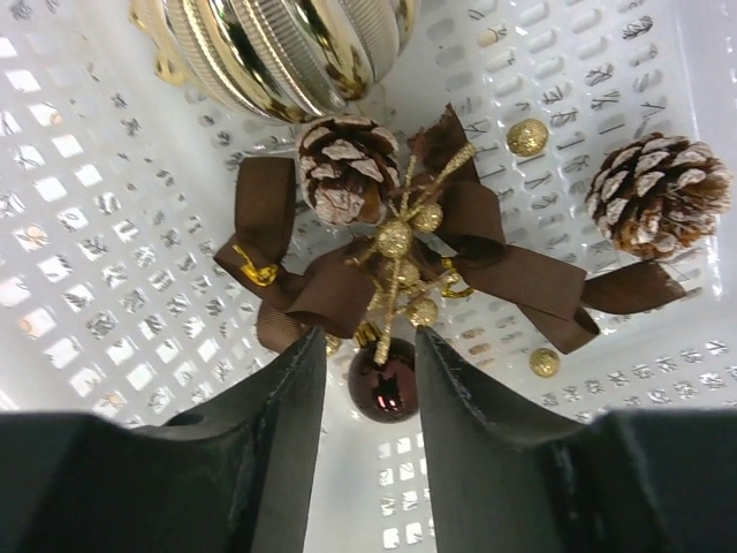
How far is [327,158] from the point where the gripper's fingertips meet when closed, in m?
0.062

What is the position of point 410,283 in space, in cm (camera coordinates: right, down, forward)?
(1.5, 0.1, 17.8)

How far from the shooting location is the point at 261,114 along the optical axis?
0.129 m

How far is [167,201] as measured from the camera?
17.3cm

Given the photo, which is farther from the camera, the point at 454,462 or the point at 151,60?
the point at 151,60

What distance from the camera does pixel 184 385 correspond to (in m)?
0.158

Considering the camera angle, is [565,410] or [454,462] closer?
[454,462]

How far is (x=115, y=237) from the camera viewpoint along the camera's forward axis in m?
0.150

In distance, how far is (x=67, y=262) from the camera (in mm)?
133

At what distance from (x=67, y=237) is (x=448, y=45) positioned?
0.472ft

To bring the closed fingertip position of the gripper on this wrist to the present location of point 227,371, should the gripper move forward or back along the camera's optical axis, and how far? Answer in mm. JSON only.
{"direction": "forward", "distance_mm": 29}

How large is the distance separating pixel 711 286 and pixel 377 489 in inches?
6.86

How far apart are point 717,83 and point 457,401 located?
160mm

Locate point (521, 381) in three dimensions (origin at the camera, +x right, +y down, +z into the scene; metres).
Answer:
(0.071, 0.048, 0.217)

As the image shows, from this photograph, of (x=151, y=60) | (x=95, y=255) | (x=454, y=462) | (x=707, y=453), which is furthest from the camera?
(x=151, y=60)

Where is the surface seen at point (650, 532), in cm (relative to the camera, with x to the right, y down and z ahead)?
(1.9, 1.7, 3.0)

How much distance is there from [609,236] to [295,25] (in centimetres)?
12.5

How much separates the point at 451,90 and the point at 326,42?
0.073 metres

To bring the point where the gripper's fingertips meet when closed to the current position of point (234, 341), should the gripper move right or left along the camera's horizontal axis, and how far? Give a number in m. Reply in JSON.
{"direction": "left", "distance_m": 0.055}

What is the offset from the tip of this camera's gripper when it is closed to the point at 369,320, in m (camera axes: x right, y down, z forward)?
(0.000, -0.002, 0.047)

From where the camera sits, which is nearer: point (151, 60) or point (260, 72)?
point (260, 72)

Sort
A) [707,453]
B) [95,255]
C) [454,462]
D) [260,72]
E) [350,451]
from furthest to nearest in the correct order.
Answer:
[350,451]
[95,255]
[260,72]
[454,462]
[707,453]

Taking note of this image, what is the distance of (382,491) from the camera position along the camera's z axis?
20.8 cm

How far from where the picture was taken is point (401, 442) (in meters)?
0.230

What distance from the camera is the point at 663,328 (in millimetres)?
199

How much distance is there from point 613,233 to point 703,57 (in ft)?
0.228

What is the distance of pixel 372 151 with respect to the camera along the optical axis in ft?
0.509
